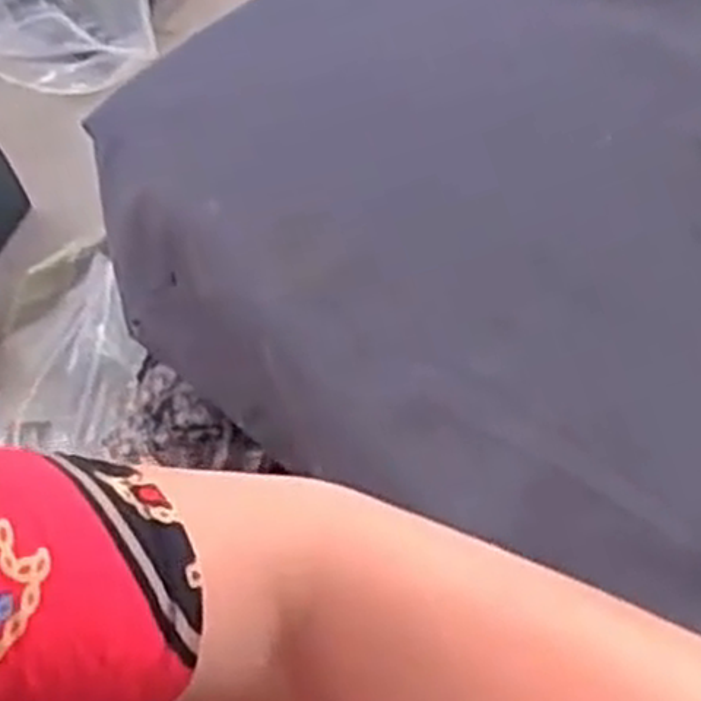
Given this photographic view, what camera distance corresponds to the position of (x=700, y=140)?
20.42 inches

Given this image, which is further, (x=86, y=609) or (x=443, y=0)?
(x=443, y=0)

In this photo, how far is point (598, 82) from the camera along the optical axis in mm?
539

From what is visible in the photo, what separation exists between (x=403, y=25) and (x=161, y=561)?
346 millimetres

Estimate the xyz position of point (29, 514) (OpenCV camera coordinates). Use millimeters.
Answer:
(-82, 42, 290)

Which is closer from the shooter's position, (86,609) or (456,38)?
(86,609)

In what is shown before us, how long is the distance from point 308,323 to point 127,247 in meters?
0.113

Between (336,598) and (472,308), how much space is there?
0.188 meters

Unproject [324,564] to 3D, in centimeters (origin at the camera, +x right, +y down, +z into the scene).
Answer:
(-0.7, 6.2, 33.0)

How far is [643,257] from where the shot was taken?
1.601 ft

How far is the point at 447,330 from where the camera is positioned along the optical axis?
478 mm

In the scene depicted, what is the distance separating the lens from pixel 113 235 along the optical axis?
54.7 cm

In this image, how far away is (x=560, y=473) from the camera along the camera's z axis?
45.3 cm

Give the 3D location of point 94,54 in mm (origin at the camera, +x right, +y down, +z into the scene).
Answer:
(-267, -309, 1160)

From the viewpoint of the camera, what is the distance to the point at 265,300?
0.500 m

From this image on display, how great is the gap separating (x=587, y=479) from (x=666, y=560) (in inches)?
1.67

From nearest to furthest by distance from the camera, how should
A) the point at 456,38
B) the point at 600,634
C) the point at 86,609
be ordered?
1. the point at 86,609
2. the point at 600,634
3. the point at 456,38

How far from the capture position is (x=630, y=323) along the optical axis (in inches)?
18.75

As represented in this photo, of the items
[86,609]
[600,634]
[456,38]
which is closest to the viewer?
[86,609]

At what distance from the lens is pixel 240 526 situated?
33.0cm

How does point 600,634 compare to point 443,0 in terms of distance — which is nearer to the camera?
point 600,634

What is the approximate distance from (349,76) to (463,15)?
65mm

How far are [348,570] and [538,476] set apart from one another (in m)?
0.147
